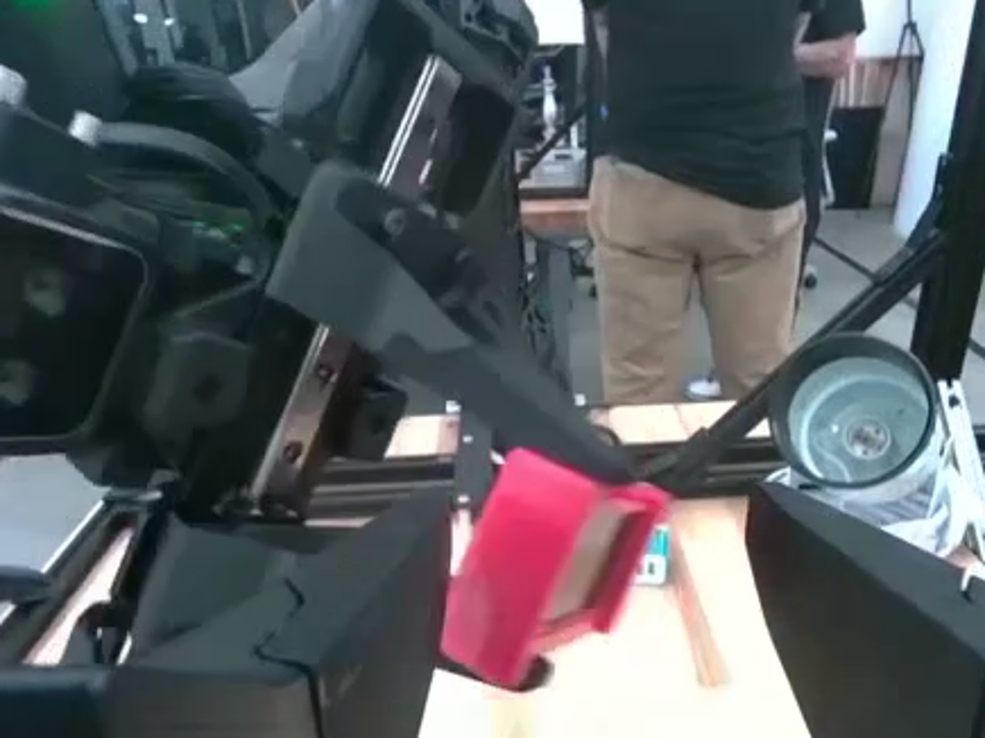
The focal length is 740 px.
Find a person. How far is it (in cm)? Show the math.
Location: (721, 157)
Edge pixels: (589, 190), (802, 190)
Size in pixels = 802 - 589 = 213 px
Actual size ≈ 38.7 cm
Distance = focal length × actual size / size in pixels = 740 × 38.7 / 213 = 134.5 cm
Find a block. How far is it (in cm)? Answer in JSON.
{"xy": [549, 564], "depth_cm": 11.0}
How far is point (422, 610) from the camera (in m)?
0.087
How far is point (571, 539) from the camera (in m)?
0.109
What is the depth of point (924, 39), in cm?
455.4
